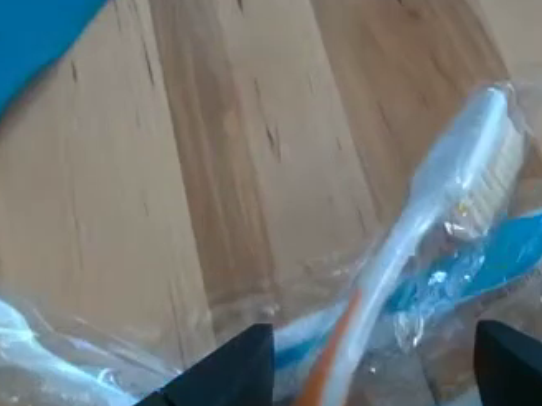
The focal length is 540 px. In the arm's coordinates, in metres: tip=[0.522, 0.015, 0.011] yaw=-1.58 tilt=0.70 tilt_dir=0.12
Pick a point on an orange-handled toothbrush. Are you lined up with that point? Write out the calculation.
Orange-handled toothbrush: pixel (413, 241)
Spot straight below the gripper: (384, 339)
Offset right in the picture ≈ 0.007 m
Offset up in the picture ≈ 0.018 m
Picture right, in the arm's axes = (cos(yaw), sin(yaw)) = (cos(-1.58), sin(-1.58)) = (-0.009, -1.000)
Picture up, in the arm's axes = (-sin(yaw), cos(yaw)) = (1.000, -0.009)
Move = offset right × picture right + offset up × picture up = 0.007 × (-0.009, -1.000) + 0.018 × (1.000, -0.009) = (0.018, -0.007) m
New position = tip + move = (0.522, 0.015) + (0.018, -0.007) = (0.540, 0.008) m
Length of the move = √(0.018² + (-0.007)²) = 0.019 m
Lined up (within 0.02 m)? 0.019 < 0.02, so yes
